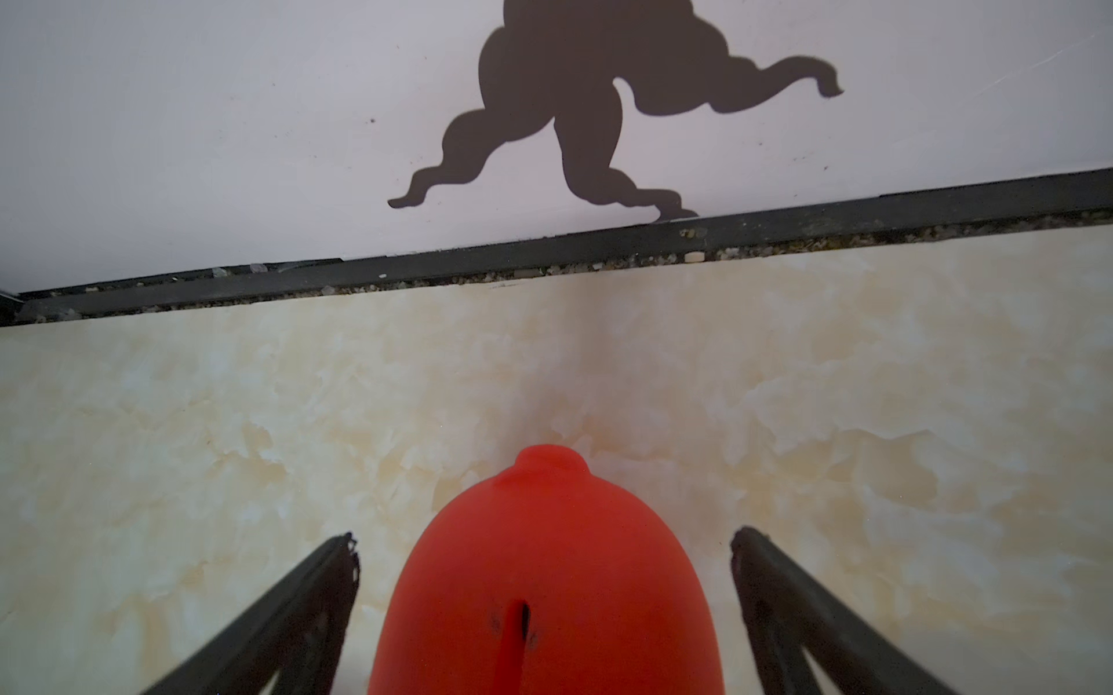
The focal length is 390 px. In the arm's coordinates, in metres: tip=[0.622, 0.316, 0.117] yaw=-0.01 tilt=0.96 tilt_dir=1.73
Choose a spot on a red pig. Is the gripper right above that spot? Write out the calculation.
Red pig: pixel (544, 558)
Going straight down, the gripper lands at: (544, 556)
Offset right in the image ≈ 0.001 m
Offset up in the image ≈ 0.000 m
Image right, in the arm's axes = (cos(yaw), sin(yaw)) = (cos(-0.01), sin(-0.01)) = (1.000, -0.010)
Image up, in the arm's axes = (-sin(yaw), cos(yaw)) = (0.010, 1.000)
Move = offset right × image right + offset up × image up = 0.001 × (1.000, -0.010) + 0.000 × (0.010, 1.000) = (0.001, 0.000) m
New position = tip + move = (0.622, 0.316) + (0.001, 0.000) = (0.623, 0.316) m
Length of the move = √(0.001² + 0.000²) = 0.001 m
Lined up (within 0.02 m)? 0.001 < 0.02, so yes
